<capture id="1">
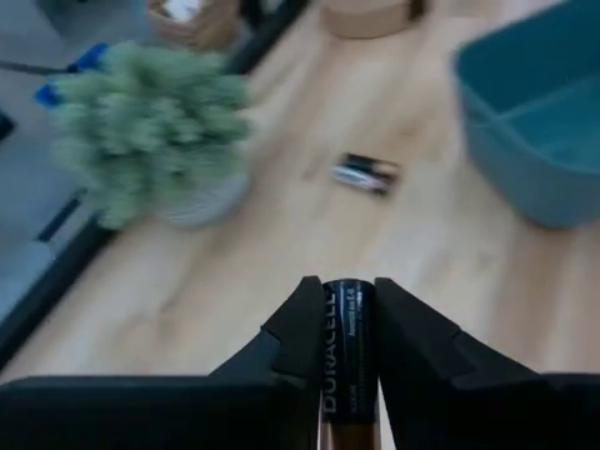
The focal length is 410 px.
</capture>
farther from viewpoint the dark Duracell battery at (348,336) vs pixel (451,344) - The dark Duracell battery at (348,336).
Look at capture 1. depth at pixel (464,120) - 0.292 m.
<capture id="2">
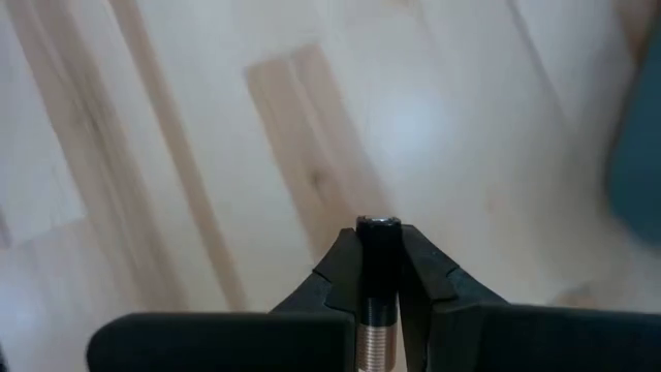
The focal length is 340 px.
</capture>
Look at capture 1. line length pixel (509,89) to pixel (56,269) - 0.408 m.
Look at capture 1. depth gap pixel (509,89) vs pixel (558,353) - 0.092 m.
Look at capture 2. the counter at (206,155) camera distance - 0.153 m.
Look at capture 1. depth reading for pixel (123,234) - 0.378 m.
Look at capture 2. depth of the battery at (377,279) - 0.097 m.
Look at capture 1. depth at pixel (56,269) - 0.351 m.
